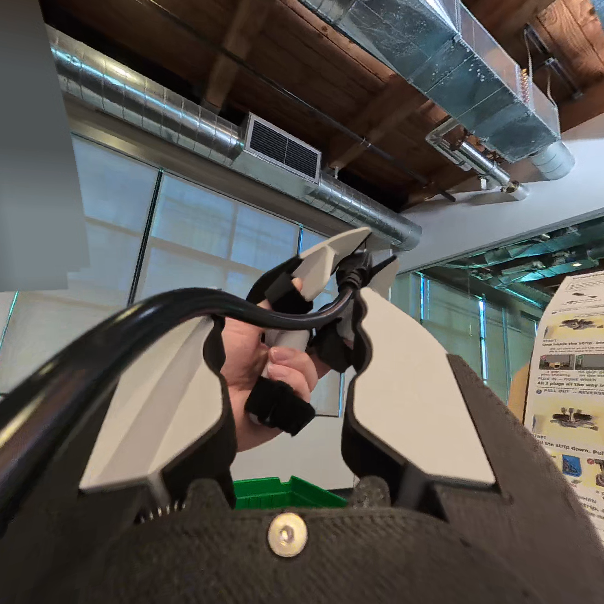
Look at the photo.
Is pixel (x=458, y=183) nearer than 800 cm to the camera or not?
Yes
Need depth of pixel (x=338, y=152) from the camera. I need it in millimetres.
Pixel (x=338, y=152) sits about 3174 mm away.
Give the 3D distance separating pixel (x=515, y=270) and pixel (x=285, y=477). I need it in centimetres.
The distance is about 360.2 cm.
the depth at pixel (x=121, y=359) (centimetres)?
It's about 6.4 cm away.
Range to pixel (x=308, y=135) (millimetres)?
3330 mm or so.
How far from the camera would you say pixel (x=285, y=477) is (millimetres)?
Around 3042 mm.
